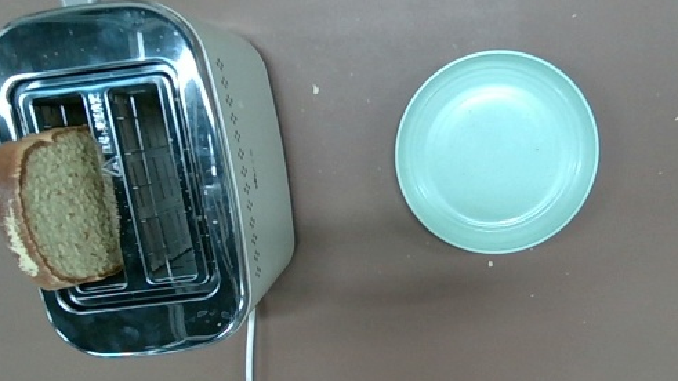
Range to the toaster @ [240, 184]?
Roughly 38.8 cm
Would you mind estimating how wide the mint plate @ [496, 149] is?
Roughly 19.8 cm
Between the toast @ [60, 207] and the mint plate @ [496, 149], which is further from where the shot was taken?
The mint plate
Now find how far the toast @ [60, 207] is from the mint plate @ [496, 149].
Roughly 37.2 cm
